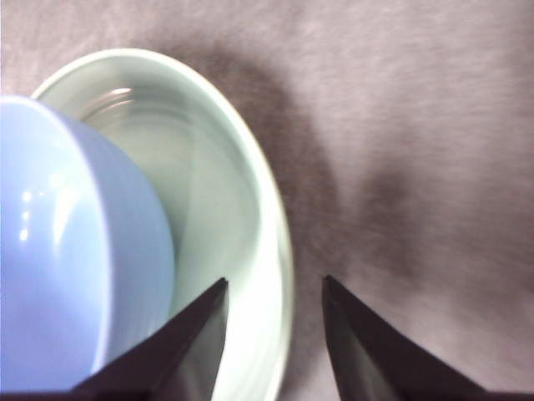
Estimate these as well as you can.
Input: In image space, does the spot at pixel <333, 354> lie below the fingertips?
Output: Yes.
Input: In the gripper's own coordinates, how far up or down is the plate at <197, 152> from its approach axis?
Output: 2.9 cm up.
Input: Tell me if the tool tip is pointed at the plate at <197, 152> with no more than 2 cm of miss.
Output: No.
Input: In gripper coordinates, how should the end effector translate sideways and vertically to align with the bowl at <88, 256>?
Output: 9.2 cm left; 2.2 cm down.
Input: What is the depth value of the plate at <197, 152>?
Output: Roughly 17.6 cm.
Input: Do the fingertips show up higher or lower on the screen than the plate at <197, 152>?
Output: Lower.
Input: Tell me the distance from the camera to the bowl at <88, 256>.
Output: Roughly 18.6 cm.
